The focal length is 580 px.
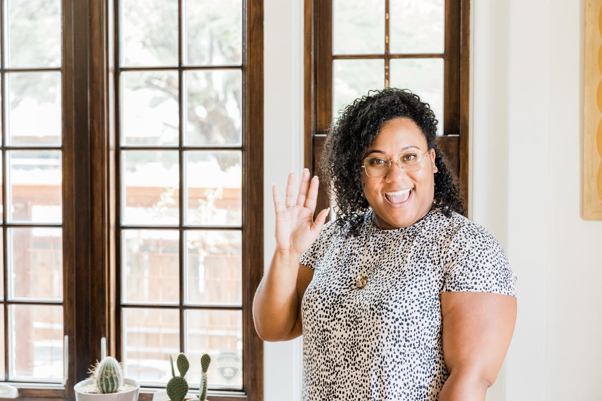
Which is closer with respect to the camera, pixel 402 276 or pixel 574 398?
pixel 402 276

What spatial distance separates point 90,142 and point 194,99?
0.51 m

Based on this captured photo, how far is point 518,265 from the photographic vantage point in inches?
89.6

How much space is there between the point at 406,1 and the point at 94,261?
71.5 inches

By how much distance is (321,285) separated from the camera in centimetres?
157

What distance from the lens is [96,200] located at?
8.63 feet

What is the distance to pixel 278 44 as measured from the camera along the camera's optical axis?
8.03 feet

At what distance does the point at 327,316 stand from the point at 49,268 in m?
1.76

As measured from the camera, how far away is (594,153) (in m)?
2.24

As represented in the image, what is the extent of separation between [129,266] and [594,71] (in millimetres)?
2158

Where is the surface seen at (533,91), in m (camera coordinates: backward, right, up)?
(-2.25, 0.91, 0.43)

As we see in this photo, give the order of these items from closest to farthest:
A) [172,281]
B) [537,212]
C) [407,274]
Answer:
[407,274] < [537,212] < [172,281]

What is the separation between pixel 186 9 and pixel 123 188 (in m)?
0.88

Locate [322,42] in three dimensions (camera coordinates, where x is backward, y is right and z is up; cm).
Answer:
(-252, 9, 69)

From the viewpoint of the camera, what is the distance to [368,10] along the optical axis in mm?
2518

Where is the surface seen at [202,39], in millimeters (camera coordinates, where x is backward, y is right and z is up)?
(-2639, -452, 734)

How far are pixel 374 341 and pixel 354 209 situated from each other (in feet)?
1.46

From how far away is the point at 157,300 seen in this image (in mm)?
2713

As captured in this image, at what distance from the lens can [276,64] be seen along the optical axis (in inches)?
96.3

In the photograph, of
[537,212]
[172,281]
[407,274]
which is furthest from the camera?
[172,281]

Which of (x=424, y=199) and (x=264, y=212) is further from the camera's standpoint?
(x=264, y=212)

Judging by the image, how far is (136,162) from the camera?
269 cm

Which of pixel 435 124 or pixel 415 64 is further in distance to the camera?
pixel 415 64
